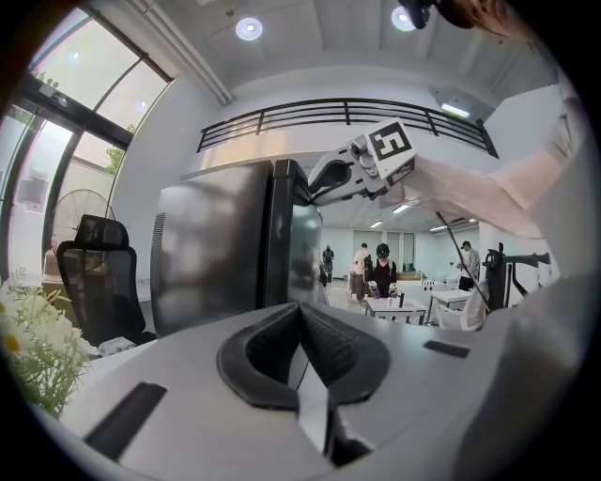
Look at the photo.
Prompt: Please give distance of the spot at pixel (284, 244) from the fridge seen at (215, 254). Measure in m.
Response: 0.12

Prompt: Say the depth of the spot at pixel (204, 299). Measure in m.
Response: 0.21

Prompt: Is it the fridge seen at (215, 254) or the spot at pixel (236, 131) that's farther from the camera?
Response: spot at pixel (236, 131)

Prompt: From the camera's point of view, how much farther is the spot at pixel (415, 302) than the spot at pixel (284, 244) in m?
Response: 1.24

